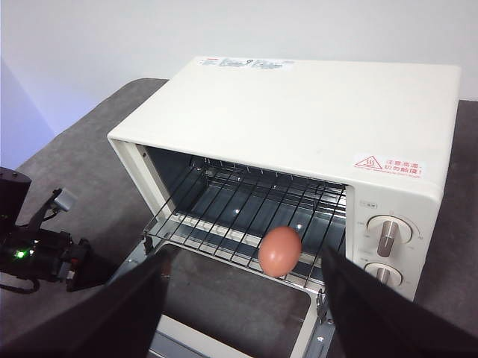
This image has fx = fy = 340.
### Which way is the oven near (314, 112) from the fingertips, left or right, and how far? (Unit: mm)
Probably 72 mm to the right.

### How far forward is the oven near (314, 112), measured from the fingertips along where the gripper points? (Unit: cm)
25.1 cm in the pointing direction.

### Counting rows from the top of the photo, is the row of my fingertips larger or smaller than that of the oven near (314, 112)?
The row number is larger for the fingertips.

